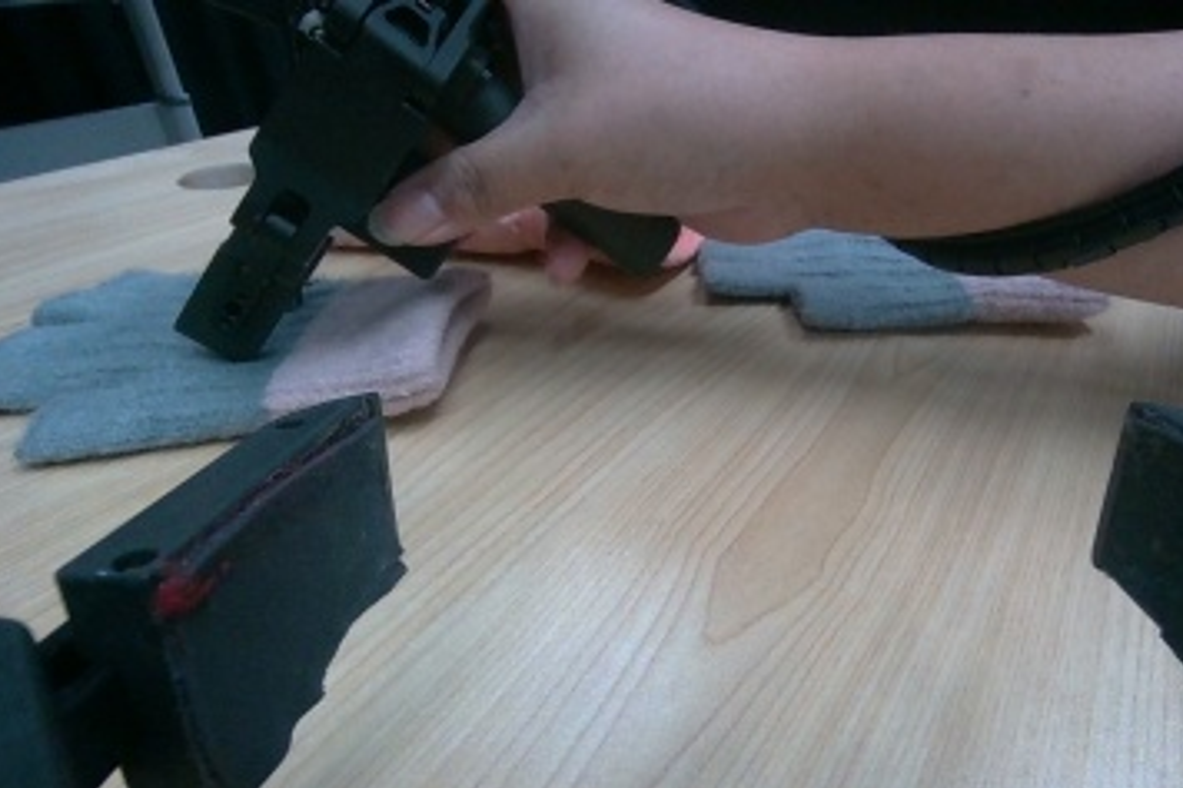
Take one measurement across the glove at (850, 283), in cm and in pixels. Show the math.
Physical size ~ 15.3 cm
Opposite edges: (698, 266), (1094, 312)
Apparent size = sqrt((1094 - 698)**2 + (312 - 266)**2) = 399 px
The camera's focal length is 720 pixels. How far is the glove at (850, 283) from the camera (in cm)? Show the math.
Depth = focal length * physical size / apparent size = 720 * 15.3 / 399 = 27.6 cm
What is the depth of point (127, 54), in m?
1.338
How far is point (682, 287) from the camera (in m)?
0.298
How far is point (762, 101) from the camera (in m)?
0.189
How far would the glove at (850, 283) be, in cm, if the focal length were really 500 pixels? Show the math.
Depth = focal length * physical size / apparent size = 500 * 15.3 / 399 = 19.2 cm
